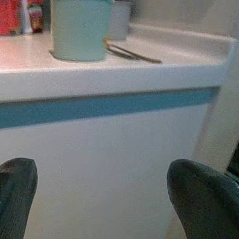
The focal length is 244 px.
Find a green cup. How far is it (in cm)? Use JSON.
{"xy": [80, 31], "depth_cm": 31.8}
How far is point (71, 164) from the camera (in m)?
0.40
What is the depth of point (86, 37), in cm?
32.2
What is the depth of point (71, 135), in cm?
36.5
